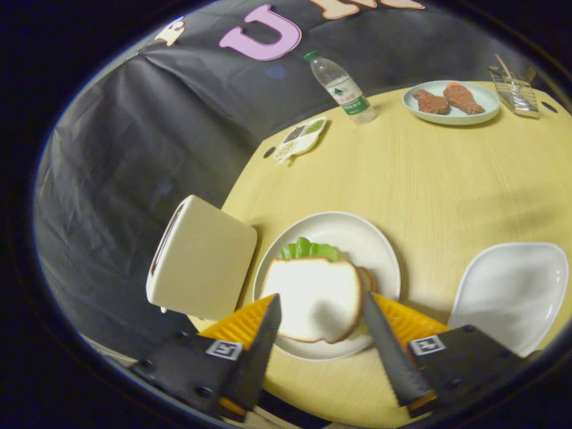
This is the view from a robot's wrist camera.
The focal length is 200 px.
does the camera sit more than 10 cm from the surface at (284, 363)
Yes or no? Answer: yes
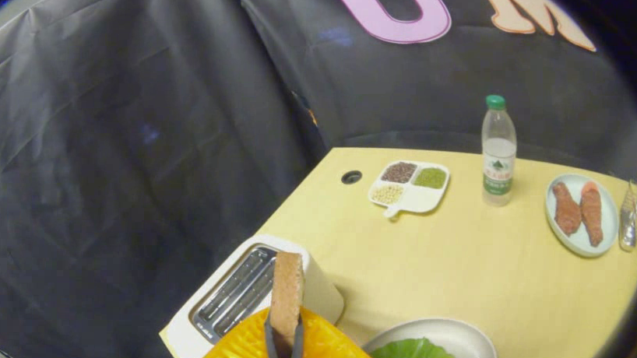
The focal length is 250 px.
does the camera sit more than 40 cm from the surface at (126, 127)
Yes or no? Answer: yes
